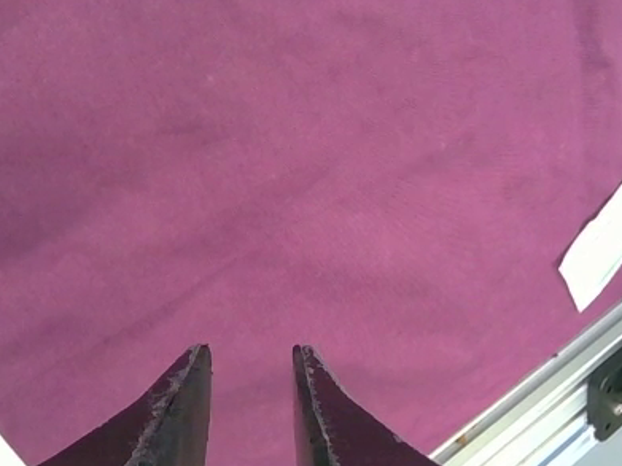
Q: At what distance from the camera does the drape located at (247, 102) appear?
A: 8.3 inches
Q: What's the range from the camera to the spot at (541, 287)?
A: 13.9 inches
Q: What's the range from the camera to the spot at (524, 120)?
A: 11.6 inches
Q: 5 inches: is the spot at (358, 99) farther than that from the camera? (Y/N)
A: Y
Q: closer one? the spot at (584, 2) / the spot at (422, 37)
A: The spot at (422, 37)
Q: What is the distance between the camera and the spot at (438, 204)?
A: 11.1 inches
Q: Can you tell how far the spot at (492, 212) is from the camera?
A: 12.0 inches
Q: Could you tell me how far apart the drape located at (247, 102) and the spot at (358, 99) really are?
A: 1.9 inches
